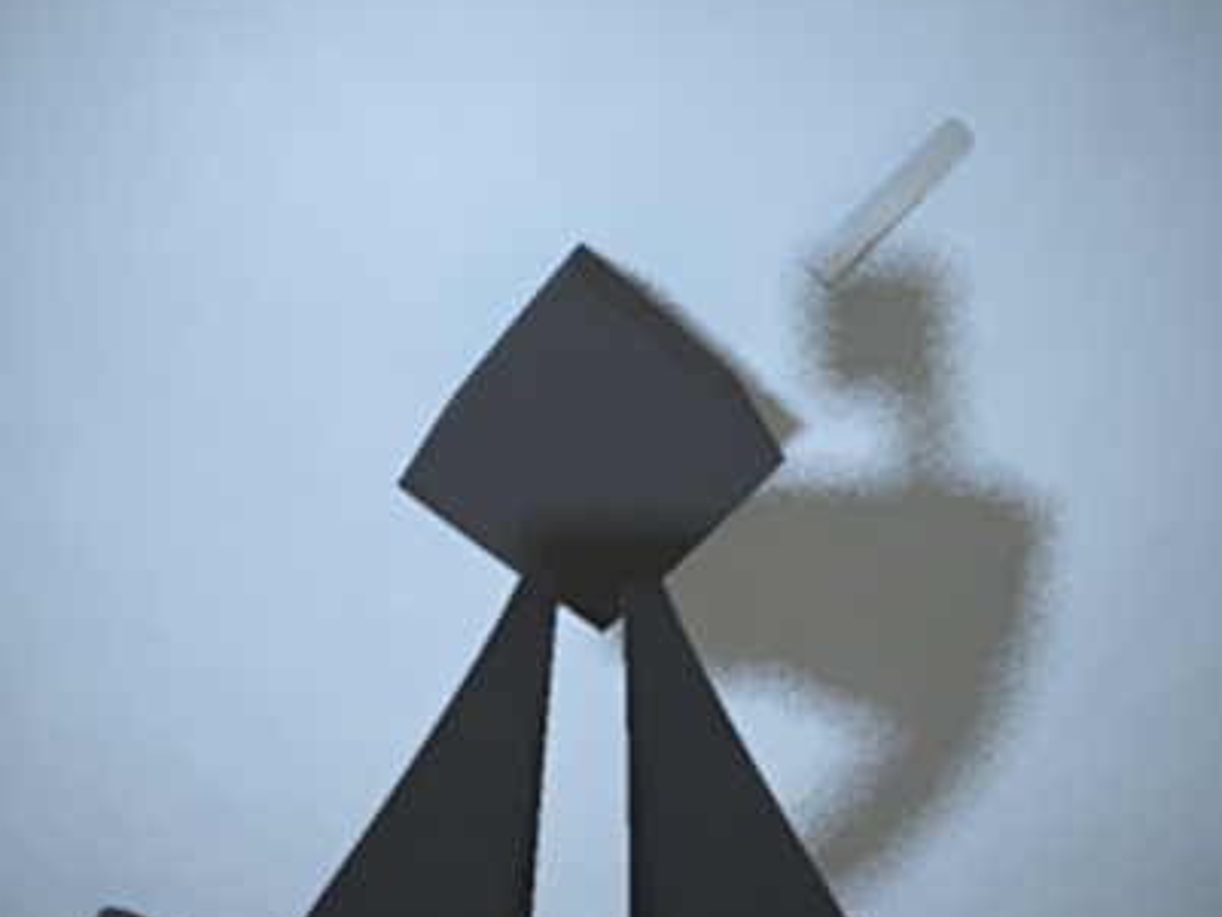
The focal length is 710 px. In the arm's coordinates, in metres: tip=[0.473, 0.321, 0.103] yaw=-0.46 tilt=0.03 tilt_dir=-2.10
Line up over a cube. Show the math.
Cube: at (592, 443)
Spot straight below the gripper: (592, 536)
Gap right in the image ≈ -0.001 m
Gap up in the image ≈ 0.020 m
Image right, in the arm's axes = (cos(yaw), sin(yaw)) = (cos(-0.46), sin(-0.46)) = (0.896, -0.444)
Image up, in the arm's axes = (-sin(yaw), cos(yaw)) = (0.444, 0.896)
Move = gap right × image right + gap up × image up = -0.001 × (0.896, -0.444) + 0.020 × (0.444, 0.896) = (0.008, 0.018) m
New position = tip + move = (0.473, 0.321) + (0.008, 0.018) = (0.481, 0.339) m
Length of the move = √(0.008² + 0.018²) = 0.01970 m
Lined up to begin with (within 0.02 m)? 0.01970 < 0.02, so yes
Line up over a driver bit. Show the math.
Driver bit: at (891, 202)
Spot straight below the gripper: (592, 536)
Gap right in the image ≈ 0.067 m
Gap up in the image ≈ 0.065 m
Image right, in the arm's axes = (cos(yaw), sin(yaw)) = (cos(-0.46), sin(-0.46)) = (0.896, -0.444)
Image up, in the arm's axes = (-sin(yaw), cos(yaw)) = (0.444, 0.896)
Move = gap right × image right + gap up × image up = 0.067 × (0.896, -0.444) + 0.065 × (0.444, 0.896) = (0.089, 0.028) m
New position = tip + move = (0.473, 0.321) + (0.089, 0.028) = (0.562, 0.349) m
Length of the move = √(0.089² + 0.028²) = 0.093 m
Lined up to begin with (within 0.02 m)? 0.093 ≥ 0.02, so no
